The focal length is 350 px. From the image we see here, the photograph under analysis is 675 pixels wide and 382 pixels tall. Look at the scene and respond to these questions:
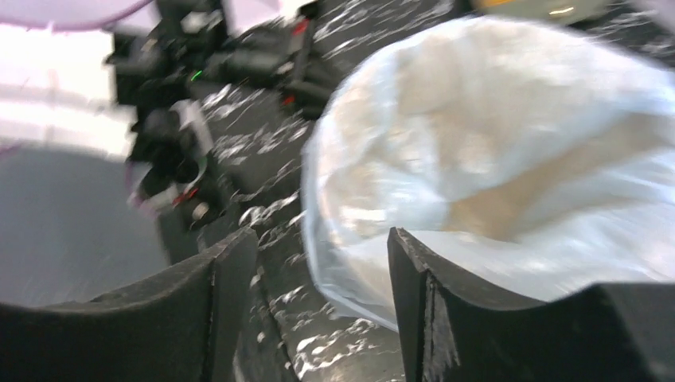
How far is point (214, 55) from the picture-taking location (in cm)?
36.6

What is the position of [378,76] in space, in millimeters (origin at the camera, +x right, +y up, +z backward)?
(31, 91, -267)

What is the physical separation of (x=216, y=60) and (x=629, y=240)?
1.254 ft

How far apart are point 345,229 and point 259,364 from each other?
0.303 metres

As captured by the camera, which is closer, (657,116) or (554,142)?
(657,116)

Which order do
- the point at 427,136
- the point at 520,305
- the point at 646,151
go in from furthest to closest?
1. the point at 427,136
2. the point at 646,151
3. the point at 520,305

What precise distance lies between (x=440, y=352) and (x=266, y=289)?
1.384 ft

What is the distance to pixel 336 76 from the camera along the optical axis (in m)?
0.392

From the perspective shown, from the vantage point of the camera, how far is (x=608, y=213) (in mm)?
190

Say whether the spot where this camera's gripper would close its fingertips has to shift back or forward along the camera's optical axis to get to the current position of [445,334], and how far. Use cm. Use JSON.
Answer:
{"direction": "back", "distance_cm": 7.3}

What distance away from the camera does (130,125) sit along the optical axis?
418 mm

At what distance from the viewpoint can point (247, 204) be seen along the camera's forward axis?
530 millimetres

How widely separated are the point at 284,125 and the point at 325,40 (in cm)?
19.0

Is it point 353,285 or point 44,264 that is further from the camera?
point 44,264

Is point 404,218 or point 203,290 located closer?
point 203,290

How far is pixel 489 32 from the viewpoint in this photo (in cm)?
25.9

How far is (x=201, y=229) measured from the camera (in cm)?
52.9

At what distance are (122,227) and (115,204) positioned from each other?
4.8 cm

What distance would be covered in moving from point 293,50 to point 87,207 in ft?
1.575

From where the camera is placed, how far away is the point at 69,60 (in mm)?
324

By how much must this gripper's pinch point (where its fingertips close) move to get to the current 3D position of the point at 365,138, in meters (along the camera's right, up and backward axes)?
(0.030, 0.062, -0.125)

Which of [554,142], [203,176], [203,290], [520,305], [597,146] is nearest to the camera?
[520,305]

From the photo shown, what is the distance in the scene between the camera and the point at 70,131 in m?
0.390

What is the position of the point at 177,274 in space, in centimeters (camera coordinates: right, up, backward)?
(-4.2, -2.1, -9.0)

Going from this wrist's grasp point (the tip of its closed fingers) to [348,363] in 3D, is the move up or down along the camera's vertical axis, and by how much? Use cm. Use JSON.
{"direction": "down", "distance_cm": 18.6}

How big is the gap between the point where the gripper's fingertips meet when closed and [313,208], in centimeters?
8.5

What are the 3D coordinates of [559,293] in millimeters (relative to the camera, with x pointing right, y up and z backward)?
(106, -48, -165)
